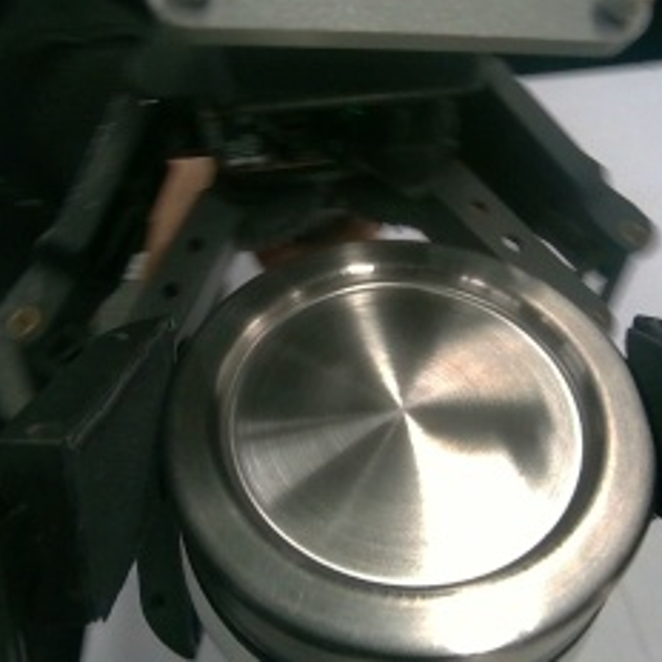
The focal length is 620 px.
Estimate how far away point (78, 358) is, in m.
0.077
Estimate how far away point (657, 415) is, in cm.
8.5
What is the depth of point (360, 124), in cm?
12.0
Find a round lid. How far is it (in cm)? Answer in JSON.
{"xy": [409, 446], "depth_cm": 7.7}
